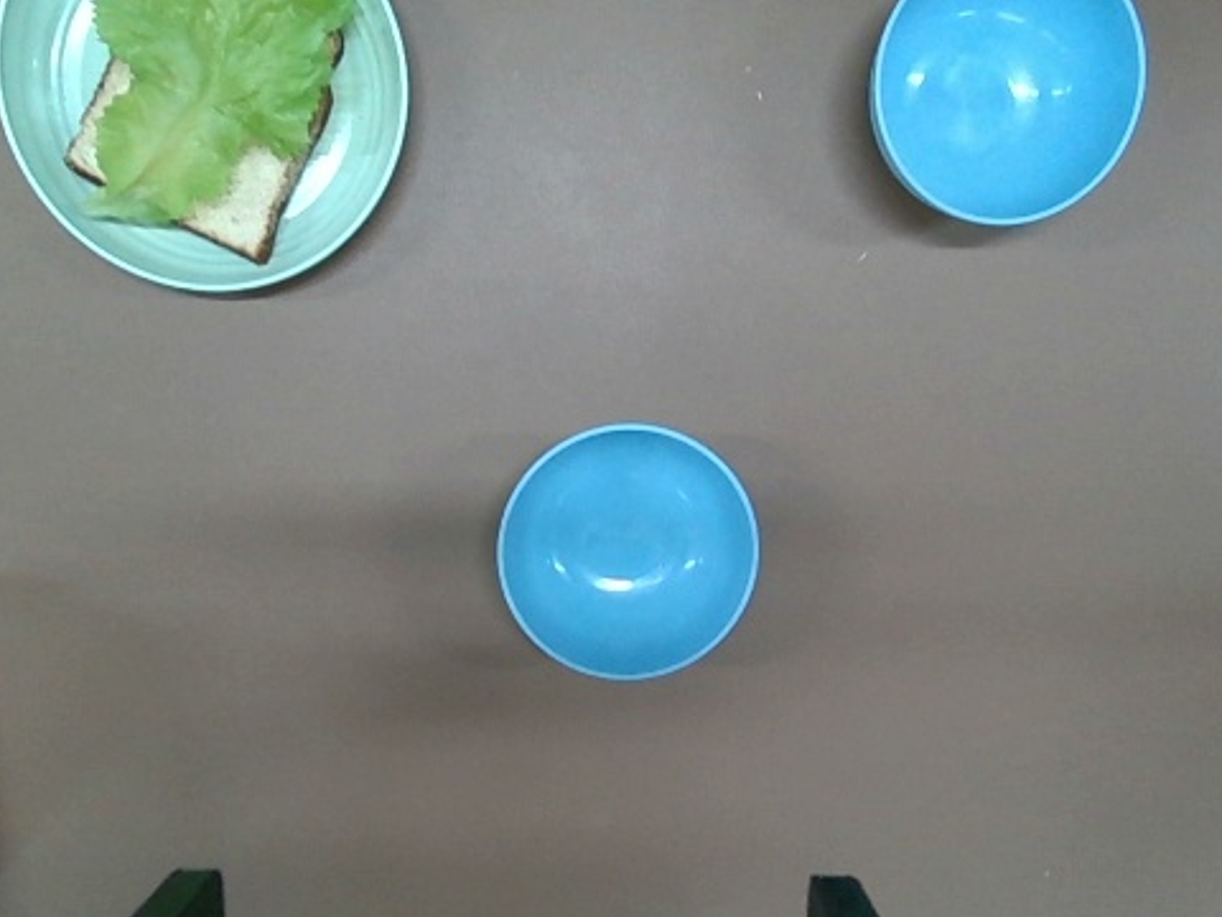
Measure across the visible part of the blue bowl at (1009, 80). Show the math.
Actual size ≈ 13.3 cm
Edges: (871, 77), (1144, 77)
Size in pixels = 1144 − 871 = 273 px
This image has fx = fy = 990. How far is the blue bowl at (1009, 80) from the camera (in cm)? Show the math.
Distance = focal length × actual size ÷ size in pixels = 990 × 13.3 ÷ 273 = 48.2 cm
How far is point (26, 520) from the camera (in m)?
0.538
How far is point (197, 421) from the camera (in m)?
0.532
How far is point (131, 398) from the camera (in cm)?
52.7
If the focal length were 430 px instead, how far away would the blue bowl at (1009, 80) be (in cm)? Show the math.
Distance = focal length × actual size ÷ size in pixels = 430 × 13.3 ÷ 273 = 20.9 cm
